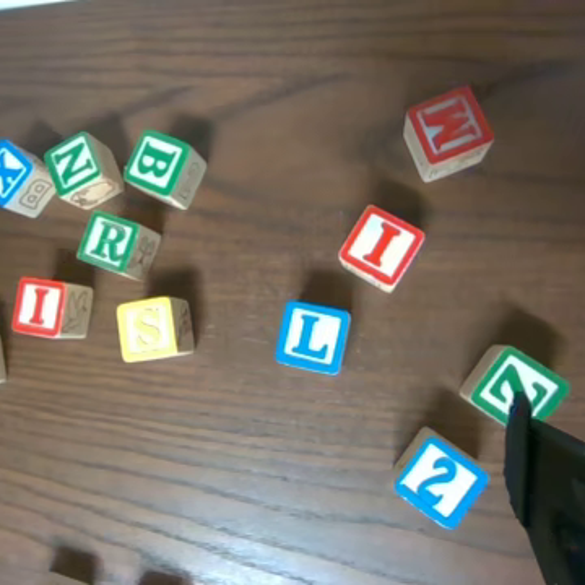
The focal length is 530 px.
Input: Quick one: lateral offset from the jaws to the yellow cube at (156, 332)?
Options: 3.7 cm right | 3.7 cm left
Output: 3.7 cm left
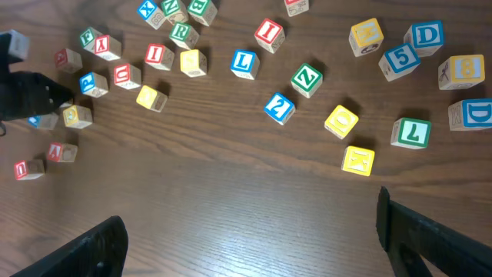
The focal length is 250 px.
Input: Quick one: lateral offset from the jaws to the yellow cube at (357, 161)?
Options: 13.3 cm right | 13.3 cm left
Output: 13.3 cm right
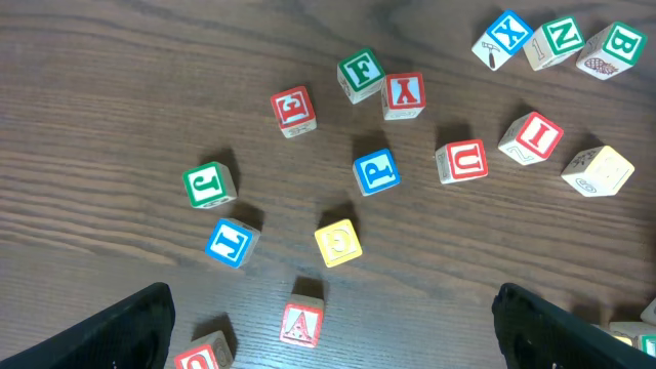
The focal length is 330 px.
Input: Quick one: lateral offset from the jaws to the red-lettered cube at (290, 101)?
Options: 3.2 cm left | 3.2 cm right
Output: 3.2 cm left
